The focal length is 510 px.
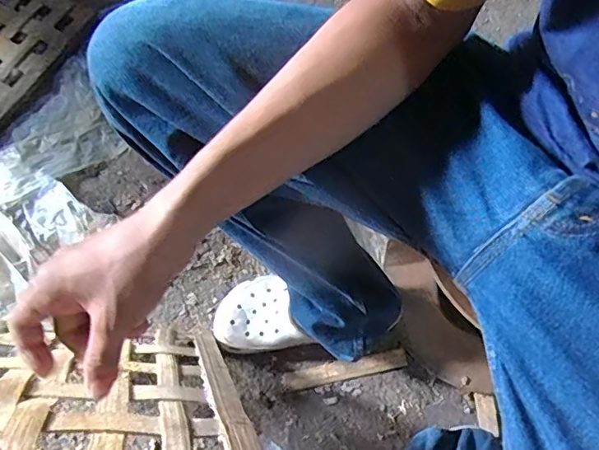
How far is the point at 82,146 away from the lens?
851 mm

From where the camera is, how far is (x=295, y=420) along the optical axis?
0.683 m

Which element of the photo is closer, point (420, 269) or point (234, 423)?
point (234, 423)

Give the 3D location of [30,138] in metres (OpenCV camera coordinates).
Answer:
(-0.458, -0.148, 0.864)

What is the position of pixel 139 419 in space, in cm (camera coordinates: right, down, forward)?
(-13.5, 16.4, 42.9)

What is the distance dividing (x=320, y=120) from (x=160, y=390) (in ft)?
1.045

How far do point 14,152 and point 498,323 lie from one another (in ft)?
2.638

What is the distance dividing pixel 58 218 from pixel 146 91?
470mm

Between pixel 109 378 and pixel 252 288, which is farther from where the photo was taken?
pixel 252 288

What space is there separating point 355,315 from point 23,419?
15.06 inches

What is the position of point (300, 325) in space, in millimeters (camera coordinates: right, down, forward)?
(2, 126, 642)

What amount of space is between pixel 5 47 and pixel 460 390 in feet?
3.126

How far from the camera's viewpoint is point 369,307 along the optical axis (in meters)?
0.654

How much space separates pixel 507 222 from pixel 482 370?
421 millimetres

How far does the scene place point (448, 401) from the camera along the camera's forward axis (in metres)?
0.699

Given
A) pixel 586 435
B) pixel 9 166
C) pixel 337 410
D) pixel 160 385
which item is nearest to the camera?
pixel 586 435

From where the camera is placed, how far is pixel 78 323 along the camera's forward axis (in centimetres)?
35.1

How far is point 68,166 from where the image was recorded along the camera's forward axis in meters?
0.831

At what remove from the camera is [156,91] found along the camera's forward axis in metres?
0.391

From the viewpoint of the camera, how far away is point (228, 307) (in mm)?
709

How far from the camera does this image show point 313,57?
1.141 feet

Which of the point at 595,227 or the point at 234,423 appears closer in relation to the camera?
the point at 595,227

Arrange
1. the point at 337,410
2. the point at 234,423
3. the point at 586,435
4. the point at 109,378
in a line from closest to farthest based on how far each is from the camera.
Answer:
the point at 586,435 < the point at 109,378 < the point at 234,423 < the point at 337,410
